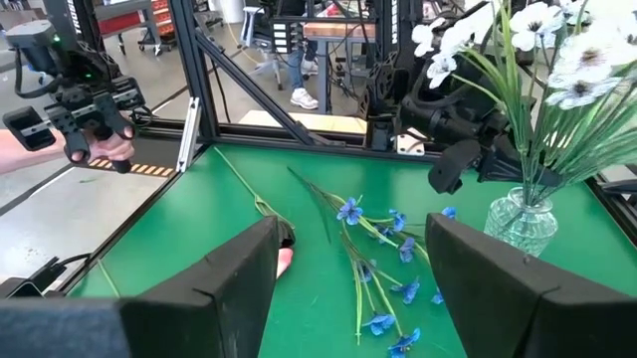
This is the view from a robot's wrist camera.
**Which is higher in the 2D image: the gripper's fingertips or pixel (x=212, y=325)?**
The gripper's fingertips are higher in the 2D image.

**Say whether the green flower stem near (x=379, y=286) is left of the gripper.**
No.

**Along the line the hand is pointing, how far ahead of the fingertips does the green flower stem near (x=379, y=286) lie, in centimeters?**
The green flower stem near (x=379, y=286) is 22.1 cm ahead.

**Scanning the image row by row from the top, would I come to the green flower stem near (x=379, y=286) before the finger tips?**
No.

